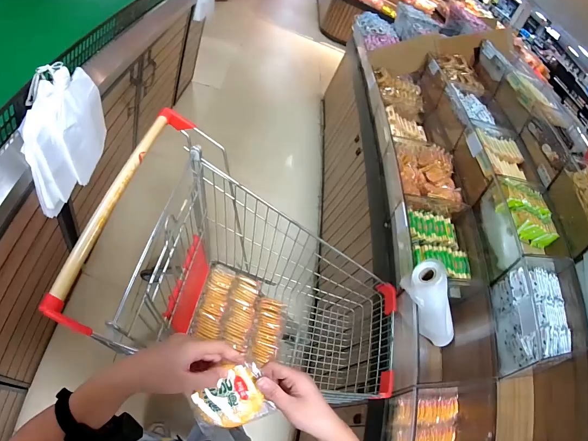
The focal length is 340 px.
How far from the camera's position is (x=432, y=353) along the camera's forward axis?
0.998 meters

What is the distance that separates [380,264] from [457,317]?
18.33 inches

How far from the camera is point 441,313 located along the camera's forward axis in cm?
84.9

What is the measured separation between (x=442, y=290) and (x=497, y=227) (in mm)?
329

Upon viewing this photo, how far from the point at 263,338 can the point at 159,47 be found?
47.87 inches

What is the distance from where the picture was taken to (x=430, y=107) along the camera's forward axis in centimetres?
154.1

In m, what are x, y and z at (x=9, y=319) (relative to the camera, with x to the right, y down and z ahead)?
(-0.753, 0.310, 0.639)

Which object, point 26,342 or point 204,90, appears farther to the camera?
point 204,90

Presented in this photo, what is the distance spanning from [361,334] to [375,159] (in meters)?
0.759

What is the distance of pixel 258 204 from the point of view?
85.4 cm

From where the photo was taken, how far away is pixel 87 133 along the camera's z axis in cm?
76.2

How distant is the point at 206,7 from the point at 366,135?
1164 millimetres

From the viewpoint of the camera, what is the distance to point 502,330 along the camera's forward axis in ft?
2.689

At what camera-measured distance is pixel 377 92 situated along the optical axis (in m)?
1.511

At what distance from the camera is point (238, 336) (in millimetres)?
931

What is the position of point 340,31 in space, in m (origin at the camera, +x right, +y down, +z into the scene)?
(0.656, -2.282, 3.630)

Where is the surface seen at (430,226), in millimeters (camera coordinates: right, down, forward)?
(476, 32, 1092)

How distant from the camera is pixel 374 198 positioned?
4.302 feet

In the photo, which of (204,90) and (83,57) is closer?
(83,57)

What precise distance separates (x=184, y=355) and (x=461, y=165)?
4.402 ft
